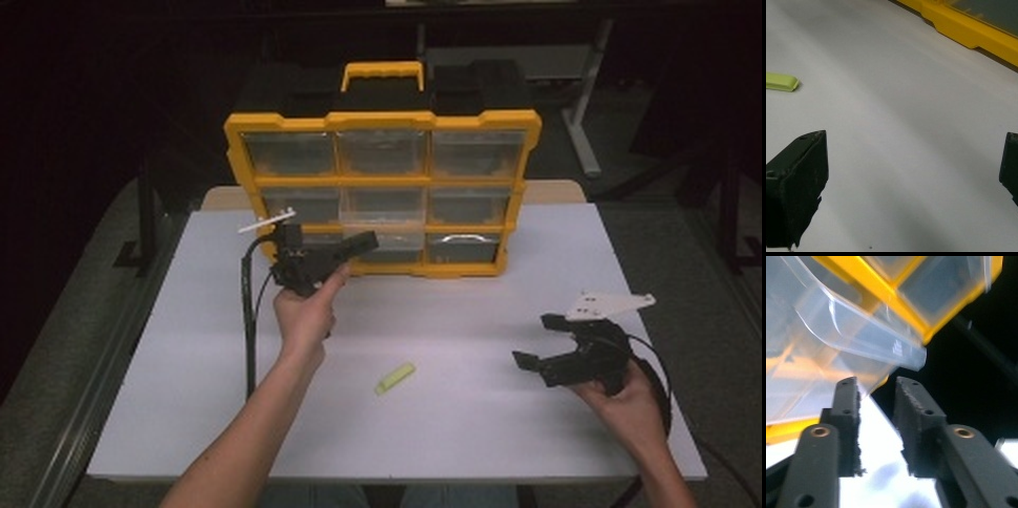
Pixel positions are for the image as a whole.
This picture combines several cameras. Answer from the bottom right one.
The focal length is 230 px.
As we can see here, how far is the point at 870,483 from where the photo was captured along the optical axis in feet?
1.126

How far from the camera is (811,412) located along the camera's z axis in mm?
235

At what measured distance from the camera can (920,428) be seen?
81 mm

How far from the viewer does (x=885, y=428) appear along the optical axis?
496 mm

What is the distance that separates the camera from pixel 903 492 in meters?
0.391

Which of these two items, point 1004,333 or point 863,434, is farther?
point 1004,333

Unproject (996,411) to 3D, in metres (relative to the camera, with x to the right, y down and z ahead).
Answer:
(0.594, 0.173, 1.418)

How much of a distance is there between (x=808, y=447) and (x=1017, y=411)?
1502mm

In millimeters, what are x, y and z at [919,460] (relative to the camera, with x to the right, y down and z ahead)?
(10, 28, 83)

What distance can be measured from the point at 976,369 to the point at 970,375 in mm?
47

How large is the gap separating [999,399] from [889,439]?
112.4 cm

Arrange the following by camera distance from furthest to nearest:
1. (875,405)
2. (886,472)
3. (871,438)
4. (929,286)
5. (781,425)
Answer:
(875,405) > (871,438) > (886,472) > (781,425) > (929,286)

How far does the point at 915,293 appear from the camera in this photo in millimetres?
209

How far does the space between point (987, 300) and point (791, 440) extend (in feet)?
5.286

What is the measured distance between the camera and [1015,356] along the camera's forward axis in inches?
58.76

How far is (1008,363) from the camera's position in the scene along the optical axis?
4.659 feet

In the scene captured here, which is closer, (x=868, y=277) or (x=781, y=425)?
(x=868, y=277)
